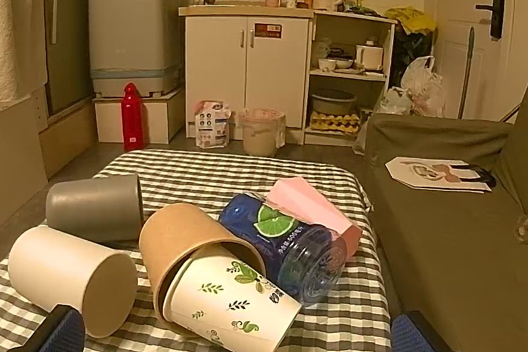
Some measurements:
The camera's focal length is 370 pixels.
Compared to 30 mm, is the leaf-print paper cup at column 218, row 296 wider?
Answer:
yes
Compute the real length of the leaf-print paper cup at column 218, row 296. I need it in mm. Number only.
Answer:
83
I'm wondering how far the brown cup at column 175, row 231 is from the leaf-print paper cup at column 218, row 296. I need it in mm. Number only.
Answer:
65
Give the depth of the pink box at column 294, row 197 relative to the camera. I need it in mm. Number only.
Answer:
369
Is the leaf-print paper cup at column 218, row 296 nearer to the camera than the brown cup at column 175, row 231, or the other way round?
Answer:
leaf-print paper cup
